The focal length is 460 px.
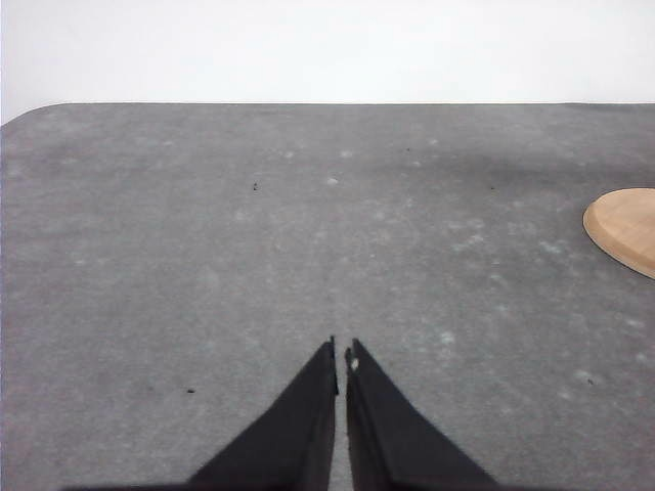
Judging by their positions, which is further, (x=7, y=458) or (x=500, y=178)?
(x=500, y=178)

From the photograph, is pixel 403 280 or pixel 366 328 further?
pixel 403 280

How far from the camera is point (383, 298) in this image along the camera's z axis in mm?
322

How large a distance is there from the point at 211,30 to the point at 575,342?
0.597 metres

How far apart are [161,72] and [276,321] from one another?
1.714 ft

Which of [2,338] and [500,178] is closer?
[2,338]

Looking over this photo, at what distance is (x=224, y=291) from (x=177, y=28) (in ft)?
1.564

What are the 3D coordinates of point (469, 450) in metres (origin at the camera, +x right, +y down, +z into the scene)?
(0.062, 0.100, 0.227)

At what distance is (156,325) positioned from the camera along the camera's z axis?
0.975 ft

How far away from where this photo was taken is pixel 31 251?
0.365 m

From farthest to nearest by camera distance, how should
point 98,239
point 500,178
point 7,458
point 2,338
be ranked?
point 500,178
point 98,239
point 2,338
point 7,458

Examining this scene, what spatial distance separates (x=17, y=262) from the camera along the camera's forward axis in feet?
1.156

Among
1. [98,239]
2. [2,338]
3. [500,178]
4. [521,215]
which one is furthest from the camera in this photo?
[500,178]

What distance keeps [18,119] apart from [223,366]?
0.566 meters

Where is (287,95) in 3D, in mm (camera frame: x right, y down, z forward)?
(-80, -223, 694)

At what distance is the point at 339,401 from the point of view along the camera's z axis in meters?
0.117

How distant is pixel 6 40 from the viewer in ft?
2.100

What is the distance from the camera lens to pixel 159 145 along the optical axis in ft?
1.811

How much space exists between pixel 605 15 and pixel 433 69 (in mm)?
243

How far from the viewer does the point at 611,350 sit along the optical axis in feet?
0.931

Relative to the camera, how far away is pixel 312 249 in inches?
14.66

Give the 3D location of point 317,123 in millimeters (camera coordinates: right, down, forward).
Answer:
(-31, -165, 628)

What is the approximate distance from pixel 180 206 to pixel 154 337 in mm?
170
